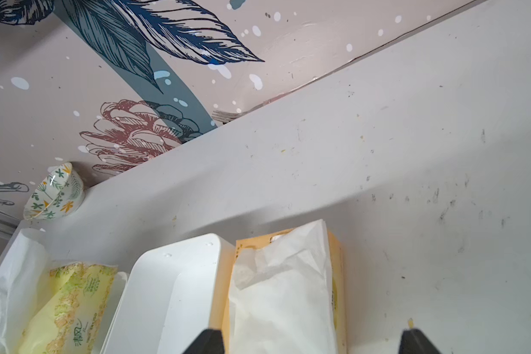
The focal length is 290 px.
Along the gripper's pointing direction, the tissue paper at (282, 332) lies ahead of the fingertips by 7.7 centimeters.
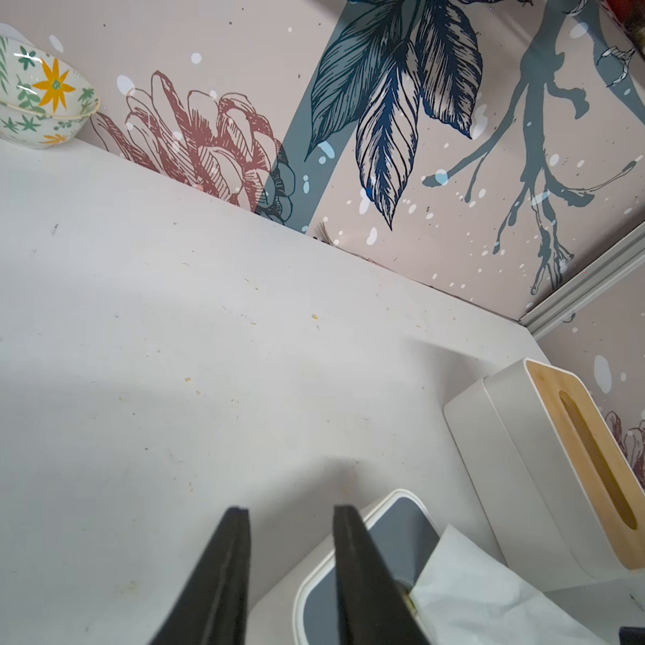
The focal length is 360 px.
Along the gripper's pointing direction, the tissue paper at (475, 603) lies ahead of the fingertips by 4.7 centimeters.
